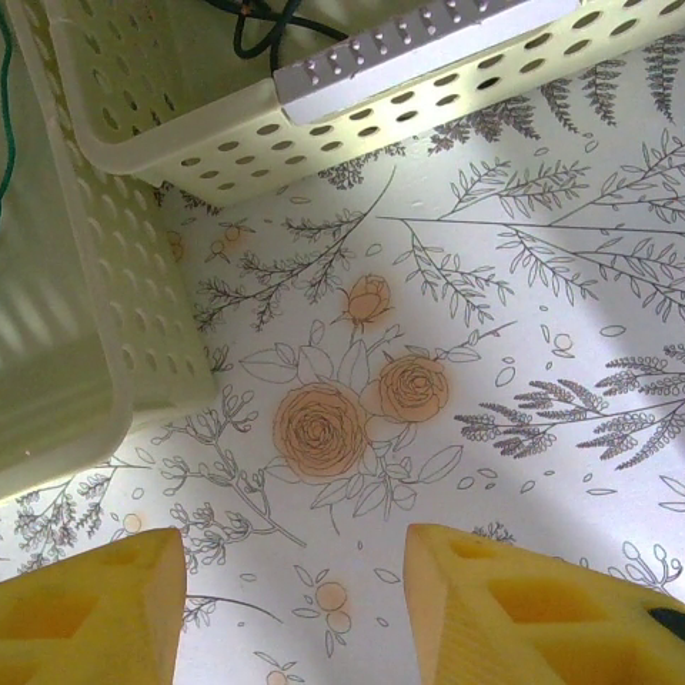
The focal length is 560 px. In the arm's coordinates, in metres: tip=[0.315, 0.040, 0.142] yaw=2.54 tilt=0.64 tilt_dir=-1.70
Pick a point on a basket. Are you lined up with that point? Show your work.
Basket: at (164, 103)
Going straight down, the gripper lands at: (400, 471)
Error right in the image ≈ -0.084 m
Error up in the image ≈ 0.149 m
Image right, in the arm's axes = (cos(yaw), sin(yaw)) = (cos(2.54), sin(2.54)) = (-0.824, 0.566)
Image up, in the arm's axes = (-sin(yaw), cos(yaw)) = (-0.566, -0.824)
Move = error right × image right + error up × image up = -0.084 × (-0.824, 0.566) + 0.149 × (-0.566, -0.824) = (-0.015, -0.170) m
New position = tip + move = (0.315, 0.040) + (-0.015, -0.170) = (0.300, -0.130) m
Distance to move = √((-0.015)² + (-0.170)²) = 0.171 m
Lined up (within 0.02 m)? 0.171 ≥ 0.02, so no
